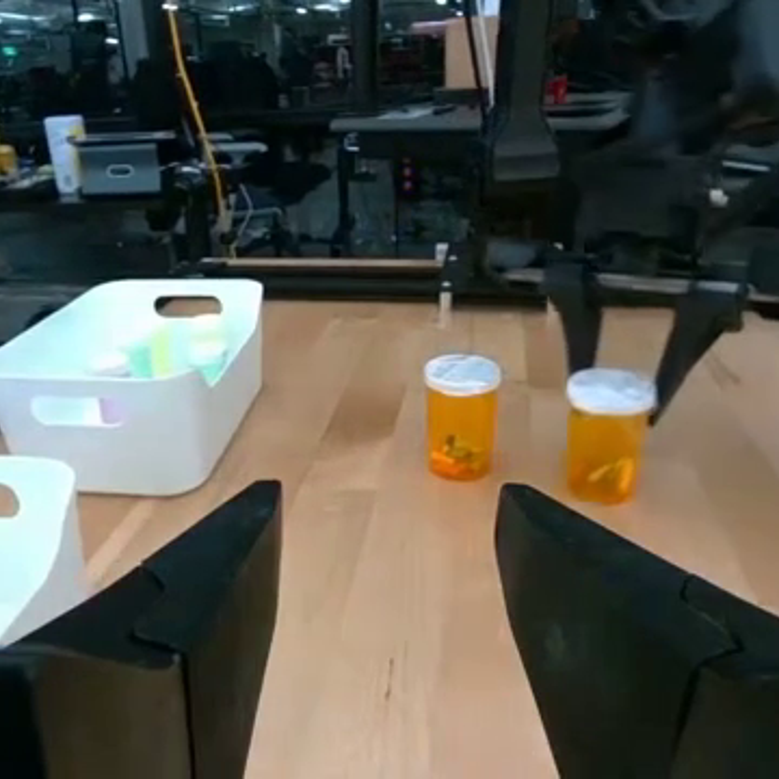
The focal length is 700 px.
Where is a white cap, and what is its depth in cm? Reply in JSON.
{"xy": [606, 390], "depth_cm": 39.0}
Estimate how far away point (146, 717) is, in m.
0.05
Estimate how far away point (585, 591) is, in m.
0.08
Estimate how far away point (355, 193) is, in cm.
293.2
